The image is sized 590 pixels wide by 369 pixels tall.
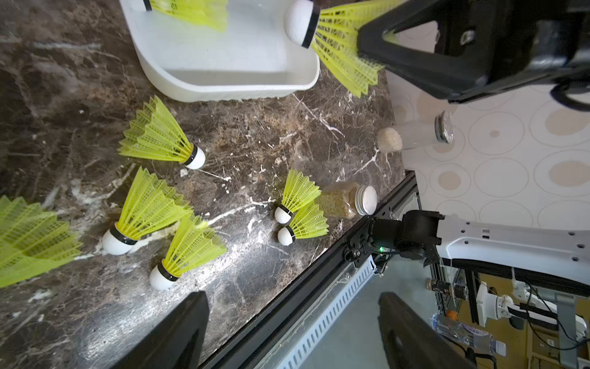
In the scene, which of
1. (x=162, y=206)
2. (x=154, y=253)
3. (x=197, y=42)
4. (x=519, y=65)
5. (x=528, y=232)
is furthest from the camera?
(x=528, y=232)

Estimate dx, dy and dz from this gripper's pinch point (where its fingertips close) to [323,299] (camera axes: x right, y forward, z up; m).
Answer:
(0.061, 0.300, -0.156)

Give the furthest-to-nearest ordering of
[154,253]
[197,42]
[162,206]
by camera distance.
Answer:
1. [197,42]
2. [154,253]
3. [162,206]

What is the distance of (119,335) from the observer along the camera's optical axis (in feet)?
0.70

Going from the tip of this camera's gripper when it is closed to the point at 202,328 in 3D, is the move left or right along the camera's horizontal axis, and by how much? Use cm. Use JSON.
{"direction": "left", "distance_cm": 3.9}

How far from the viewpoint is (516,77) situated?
108mm

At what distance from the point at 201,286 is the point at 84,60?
0.860 feet

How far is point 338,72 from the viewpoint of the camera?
16.5 cm

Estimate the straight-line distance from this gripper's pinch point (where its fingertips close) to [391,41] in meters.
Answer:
0.16

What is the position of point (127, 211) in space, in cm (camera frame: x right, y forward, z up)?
(-15.8, 19.7, -2.4)

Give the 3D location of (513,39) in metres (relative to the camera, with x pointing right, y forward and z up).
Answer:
(0.119, 0.110, 0.073)

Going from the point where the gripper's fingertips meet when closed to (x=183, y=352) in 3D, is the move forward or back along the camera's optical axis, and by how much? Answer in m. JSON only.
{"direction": "back", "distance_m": 0.017}

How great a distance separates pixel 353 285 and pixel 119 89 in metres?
0.50

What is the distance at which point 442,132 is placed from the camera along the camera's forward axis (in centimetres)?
44.3

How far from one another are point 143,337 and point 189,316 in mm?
220

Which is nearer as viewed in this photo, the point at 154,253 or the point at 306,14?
the point at 306,14

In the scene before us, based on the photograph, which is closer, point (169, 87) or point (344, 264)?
point (169, 87)

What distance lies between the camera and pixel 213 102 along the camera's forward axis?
284mm

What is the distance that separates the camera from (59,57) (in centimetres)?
19.4

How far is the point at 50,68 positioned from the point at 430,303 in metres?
1.02

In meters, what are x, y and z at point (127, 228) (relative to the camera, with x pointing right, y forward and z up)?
(-0.158, 0.197, -0.040)

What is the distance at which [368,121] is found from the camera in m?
0.54

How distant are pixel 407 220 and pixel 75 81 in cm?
54.1

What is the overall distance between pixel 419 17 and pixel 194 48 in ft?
0.84

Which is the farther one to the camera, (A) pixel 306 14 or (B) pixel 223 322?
(B) pixel 223 322

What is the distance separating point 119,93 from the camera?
221mm

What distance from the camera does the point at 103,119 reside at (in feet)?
0.69
